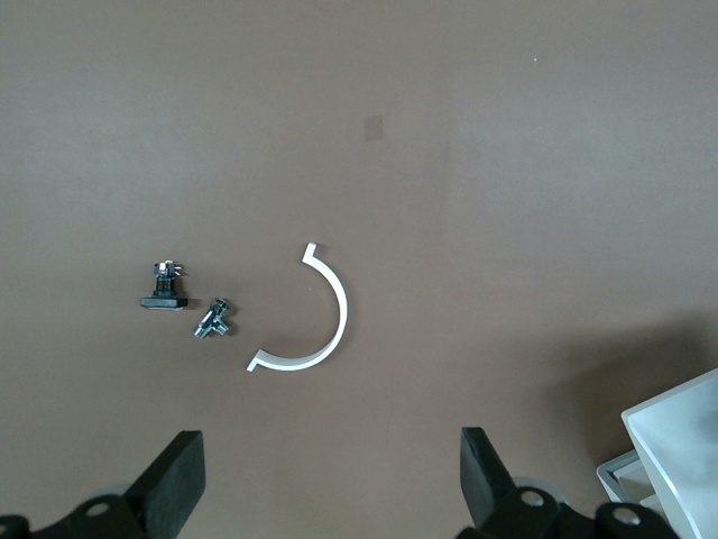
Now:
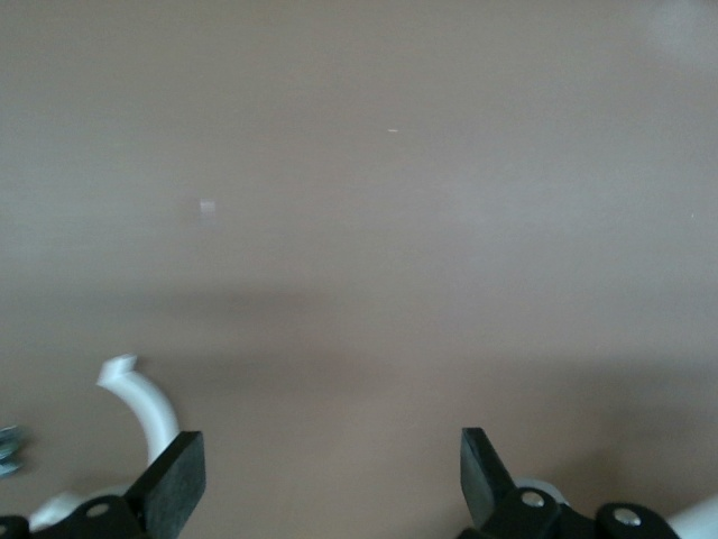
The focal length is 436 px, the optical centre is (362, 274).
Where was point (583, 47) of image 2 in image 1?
out of view
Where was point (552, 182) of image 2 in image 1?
[671, 105]
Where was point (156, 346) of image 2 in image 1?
[338, 236]
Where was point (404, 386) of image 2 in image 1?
[534, 273]
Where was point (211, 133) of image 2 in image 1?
[390, 61]
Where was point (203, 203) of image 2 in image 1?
[383, 122]
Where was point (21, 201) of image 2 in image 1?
[236, 118]
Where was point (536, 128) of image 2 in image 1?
[662, 58]
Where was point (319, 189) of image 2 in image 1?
[476, 109]
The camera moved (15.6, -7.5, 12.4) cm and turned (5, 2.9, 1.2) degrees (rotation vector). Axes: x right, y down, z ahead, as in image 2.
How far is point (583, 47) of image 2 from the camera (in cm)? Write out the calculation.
In image 1: out of view, so can't triangulate
Estimated depth ~ 43.6 cm
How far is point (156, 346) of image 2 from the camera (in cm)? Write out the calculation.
In image 1: (338, 236)
Lens distortion: small
Corrected for the turn = (338, 236) rotated by (-5, -2.9, -1.2) degrees = (316, 275)
Shift in x = 316 - 156 = 160 px
Pixels from centre = 316 - 362 = -46 px
Depth = (focal length * move right - pixels from centre * move ahead) / shift = (436 * 15.6 - (-46) * 12.4) / 160 = (6801.6 - (-570.4)) / 160 = 7372 / 160 = 46.1 cm
